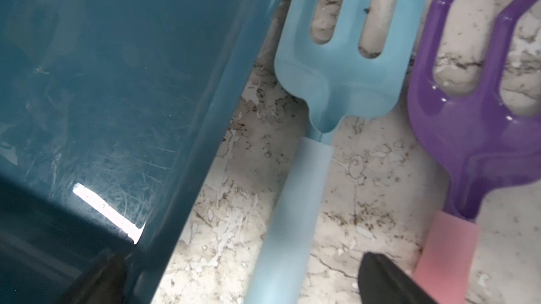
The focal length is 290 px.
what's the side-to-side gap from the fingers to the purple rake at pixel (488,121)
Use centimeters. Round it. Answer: About 12 cm right.
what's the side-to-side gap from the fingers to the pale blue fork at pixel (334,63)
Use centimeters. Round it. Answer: About 5 cm right.
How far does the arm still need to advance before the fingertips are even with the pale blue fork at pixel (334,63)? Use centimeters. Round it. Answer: I'd say 8 cm.
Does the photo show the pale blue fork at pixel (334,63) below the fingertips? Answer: No.
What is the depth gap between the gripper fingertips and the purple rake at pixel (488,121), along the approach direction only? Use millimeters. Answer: Around 59 mm to go.
